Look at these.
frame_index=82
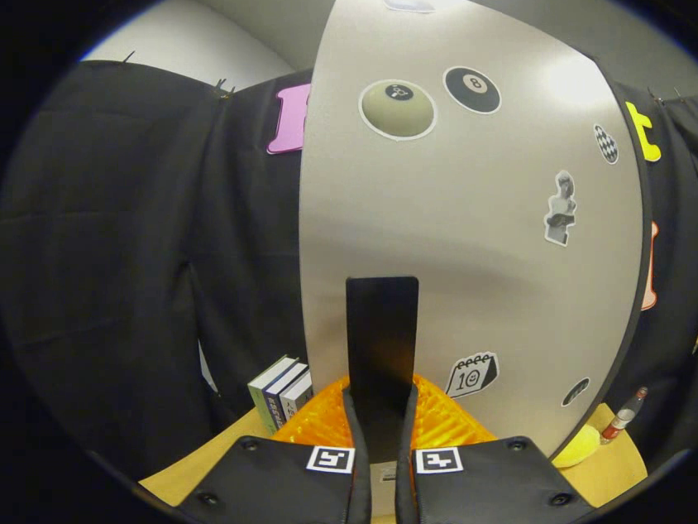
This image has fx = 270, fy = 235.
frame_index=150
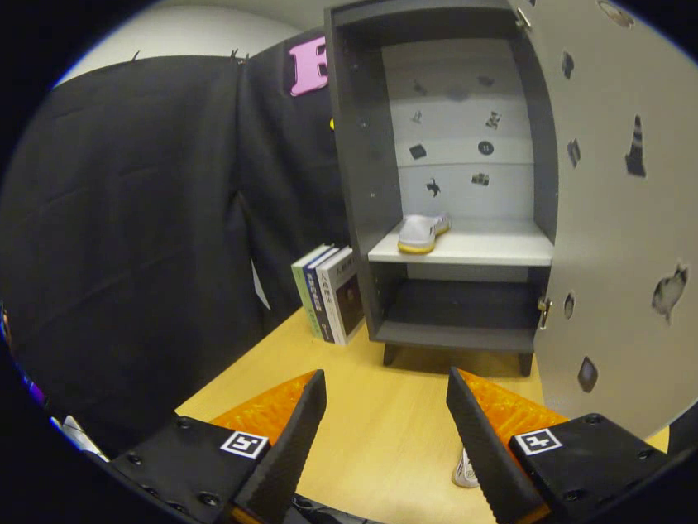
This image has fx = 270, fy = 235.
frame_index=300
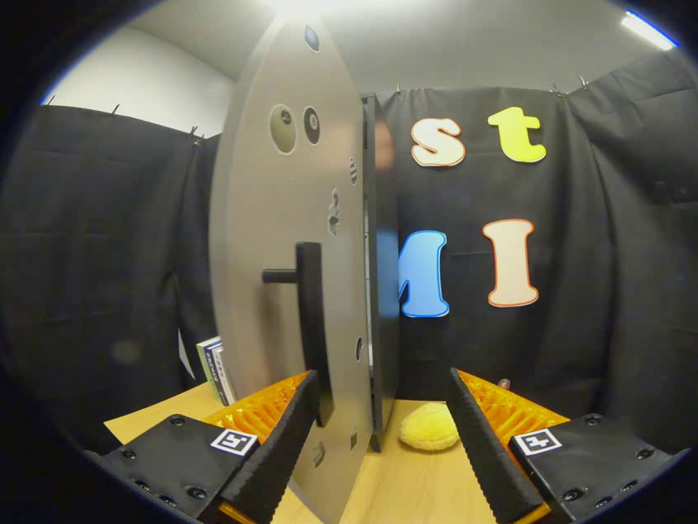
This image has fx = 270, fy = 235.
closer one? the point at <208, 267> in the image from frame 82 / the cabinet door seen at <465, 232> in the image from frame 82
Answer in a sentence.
Of the point at <208, 267> in the image from frame 82 and the cabinet door seen at <465, 232> in the image from frame 82, the shallower in depth is the cabinet door seen at <465, 232> in the image from frame 82.
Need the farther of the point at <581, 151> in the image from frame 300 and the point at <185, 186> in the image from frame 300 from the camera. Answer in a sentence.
For the point at <581, 151> in the image from frame 300 versus the point at <185, 186> in the image from frame 300, the deeper object is the point at <185, 186> in the image from frame 300.
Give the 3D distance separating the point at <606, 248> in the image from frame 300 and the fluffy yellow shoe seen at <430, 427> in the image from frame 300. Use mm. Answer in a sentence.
The 3D distance between the point at <606, 248> in the image from frame 300 and the fluffy yellow shoe seen at <430, 427> in the image from frame 300 comes to 821 millimetres.
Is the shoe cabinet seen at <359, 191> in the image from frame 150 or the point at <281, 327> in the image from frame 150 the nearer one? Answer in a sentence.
Of the shoe cabinet seen at <359, 191> in the image from frame 150 and the point at <281, 327> in the image from frame 150, nearest the camera position is the shoe cabinet seen at <359, 191> in the image from frame 150.
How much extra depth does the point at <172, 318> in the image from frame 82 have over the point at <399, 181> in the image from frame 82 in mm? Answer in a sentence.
From the viewpoint, the point at <172, 318> in the image from frame 82 is farther than the point at <399, 181> in the image from frame 82 by approximately 717 millimetres.
